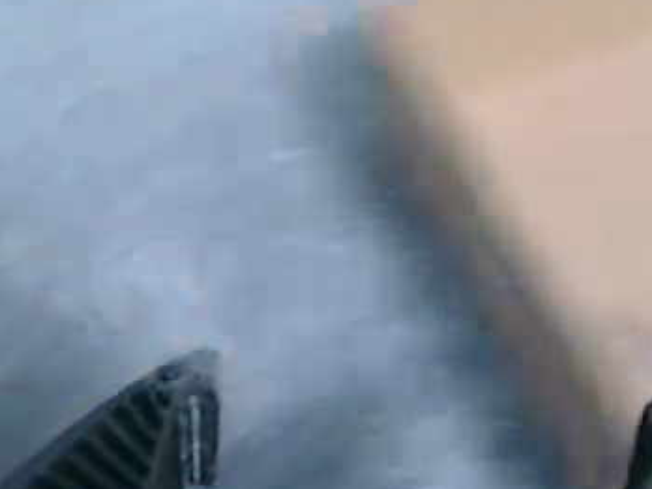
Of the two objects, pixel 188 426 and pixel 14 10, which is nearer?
pixel 188 426

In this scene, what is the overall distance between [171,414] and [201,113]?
0.471ft

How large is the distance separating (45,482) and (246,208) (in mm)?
134

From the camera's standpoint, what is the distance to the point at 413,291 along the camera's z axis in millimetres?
207

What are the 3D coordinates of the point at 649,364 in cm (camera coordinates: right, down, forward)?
(7.2, 2.7, 19.2)

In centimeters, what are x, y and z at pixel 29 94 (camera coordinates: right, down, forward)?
(-8.9, -4.5, 24.9)

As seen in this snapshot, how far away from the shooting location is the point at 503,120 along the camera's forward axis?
227 mm

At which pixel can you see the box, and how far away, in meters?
[643, 141], 0.220 meters

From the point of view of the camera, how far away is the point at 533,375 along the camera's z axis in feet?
0.636

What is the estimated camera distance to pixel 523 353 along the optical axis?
19.6cm

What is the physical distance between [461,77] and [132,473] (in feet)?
0.505

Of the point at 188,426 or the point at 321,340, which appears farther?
the point at 321,340

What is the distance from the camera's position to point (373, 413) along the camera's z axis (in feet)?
0.628

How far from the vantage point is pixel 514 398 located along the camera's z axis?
0.628 feet

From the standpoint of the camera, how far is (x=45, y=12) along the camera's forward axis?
0.267m

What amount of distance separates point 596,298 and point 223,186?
0.323ft

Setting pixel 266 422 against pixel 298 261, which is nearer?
pixel 266 422

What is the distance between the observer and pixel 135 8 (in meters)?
0.265
